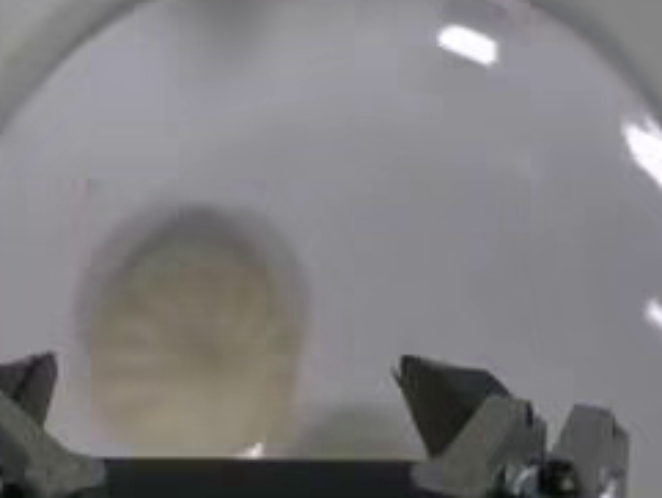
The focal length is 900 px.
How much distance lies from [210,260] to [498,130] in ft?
0.402

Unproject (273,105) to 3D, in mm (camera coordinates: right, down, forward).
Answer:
(-22, -54, 336)

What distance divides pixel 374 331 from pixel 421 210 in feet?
0.162

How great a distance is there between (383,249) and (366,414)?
63 mm

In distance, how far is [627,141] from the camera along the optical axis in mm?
372

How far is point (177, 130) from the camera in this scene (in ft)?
1.071

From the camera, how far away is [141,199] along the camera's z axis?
1.066 ft

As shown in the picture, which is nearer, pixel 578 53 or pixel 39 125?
pixel 39 125

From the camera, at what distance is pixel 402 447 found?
358mm

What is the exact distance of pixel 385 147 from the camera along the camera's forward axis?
34.9 cm

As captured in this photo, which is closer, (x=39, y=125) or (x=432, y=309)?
(x=39, y=125)

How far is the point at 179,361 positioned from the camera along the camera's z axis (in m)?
0.334

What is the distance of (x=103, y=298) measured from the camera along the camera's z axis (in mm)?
324

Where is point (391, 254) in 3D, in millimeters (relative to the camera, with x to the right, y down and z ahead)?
(21, 1, 353)

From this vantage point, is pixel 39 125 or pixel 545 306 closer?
pixel 39 125

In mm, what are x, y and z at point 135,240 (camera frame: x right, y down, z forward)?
(-72, -3, 326)

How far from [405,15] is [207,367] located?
5.96 inches

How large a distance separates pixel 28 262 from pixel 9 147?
0.042 m

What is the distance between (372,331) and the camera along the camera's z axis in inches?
13.91

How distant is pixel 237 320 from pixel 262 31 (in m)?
0.108

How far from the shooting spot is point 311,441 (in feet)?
1.147
